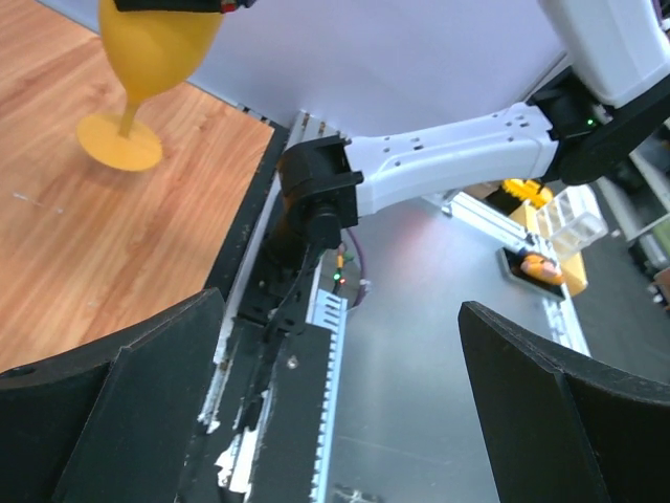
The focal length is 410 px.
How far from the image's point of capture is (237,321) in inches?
15.74

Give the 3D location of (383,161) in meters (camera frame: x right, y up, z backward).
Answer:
(0.038, 0.083, -0.365)

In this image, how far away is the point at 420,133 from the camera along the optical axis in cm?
38.2

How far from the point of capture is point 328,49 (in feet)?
2.002

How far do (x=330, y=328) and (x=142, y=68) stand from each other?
29.5 centimetres

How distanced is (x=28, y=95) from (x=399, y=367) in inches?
19.64

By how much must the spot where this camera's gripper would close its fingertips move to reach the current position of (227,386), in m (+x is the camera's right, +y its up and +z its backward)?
(-0.099, -0.097, -0.209)

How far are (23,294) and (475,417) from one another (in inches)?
18.34

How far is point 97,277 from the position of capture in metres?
0.356

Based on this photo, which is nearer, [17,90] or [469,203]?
[17,90]

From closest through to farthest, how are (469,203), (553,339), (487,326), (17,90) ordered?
(487,326), (17,90), (553,339), (469,203)

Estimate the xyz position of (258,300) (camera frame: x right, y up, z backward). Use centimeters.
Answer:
(-8.5, -4.6, -41.9)

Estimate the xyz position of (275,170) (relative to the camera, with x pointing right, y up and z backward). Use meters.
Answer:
(-0.092, 0.119, -0.575)

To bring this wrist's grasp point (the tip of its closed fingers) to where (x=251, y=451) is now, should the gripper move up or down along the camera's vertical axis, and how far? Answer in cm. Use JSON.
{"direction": "down", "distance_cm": 14.3}

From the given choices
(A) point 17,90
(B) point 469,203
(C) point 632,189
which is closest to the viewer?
(A) point 17,90

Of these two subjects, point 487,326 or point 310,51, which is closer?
point 487,326

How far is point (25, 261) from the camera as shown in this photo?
33.4 centimetres

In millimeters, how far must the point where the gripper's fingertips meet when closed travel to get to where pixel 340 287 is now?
344

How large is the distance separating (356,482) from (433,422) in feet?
0.394

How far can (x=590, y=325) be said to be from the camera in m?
2.451

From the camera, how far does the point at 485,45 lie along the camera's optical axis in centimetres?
58.8

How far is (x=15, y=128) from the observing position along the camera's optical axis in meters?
0.401

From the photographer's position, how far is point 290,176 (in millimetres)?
373

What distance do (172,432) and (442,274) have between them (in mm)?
535

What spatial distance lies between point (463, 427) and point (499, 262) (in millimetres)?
338

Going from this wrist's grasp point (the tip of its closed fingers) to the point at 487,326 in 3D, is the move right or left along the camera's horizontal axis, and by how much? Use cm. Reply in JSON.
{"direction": "right", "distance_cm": 4.4}

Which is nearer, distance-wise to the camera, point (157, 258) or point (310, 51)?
point (157, 258)
